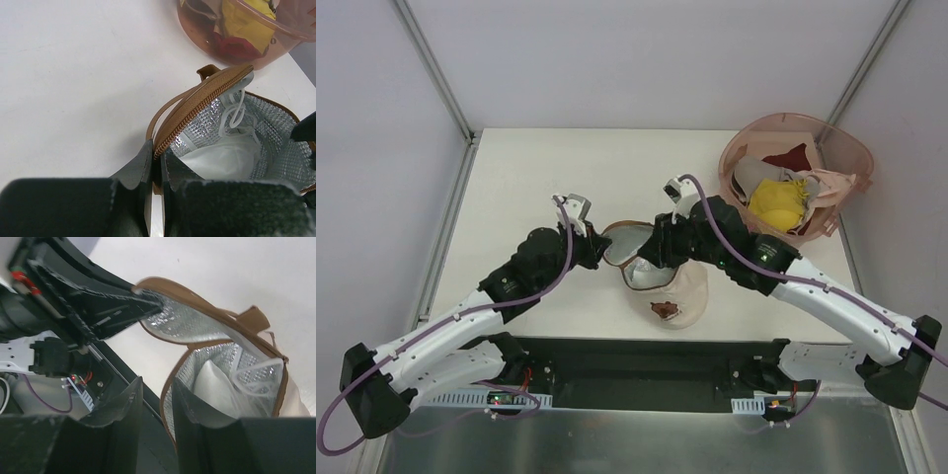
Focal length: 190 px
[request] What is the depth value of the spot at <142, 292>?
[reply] The spot at <142, 292> is at a depth of 19.5cm.
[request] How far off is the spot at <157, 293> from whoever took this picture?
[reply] Seen from the camera, the spot at <157, 293> lies at a depth of 18.8cm.
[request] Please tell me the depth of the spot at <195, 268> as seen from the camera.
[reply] The estimated depth of the spot at <195, 268> from the camera is 42.1cm.
